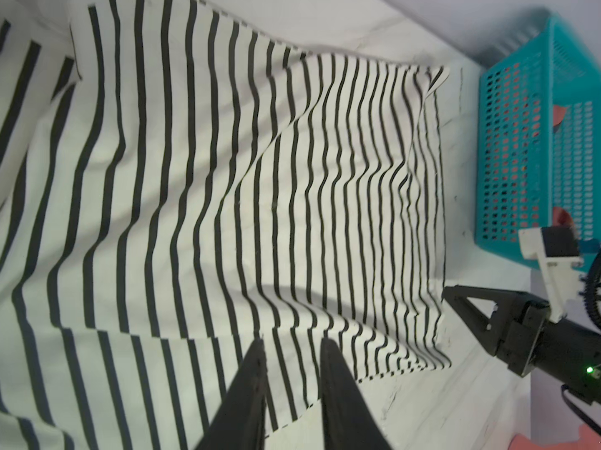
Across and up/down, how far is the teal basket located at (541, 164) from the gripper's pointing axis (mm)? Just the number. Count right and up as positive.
[324, -45]
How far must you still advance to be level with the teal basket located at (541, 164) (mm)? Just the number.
289
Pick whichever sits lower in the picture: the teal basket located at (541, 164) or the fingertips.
the fingertips
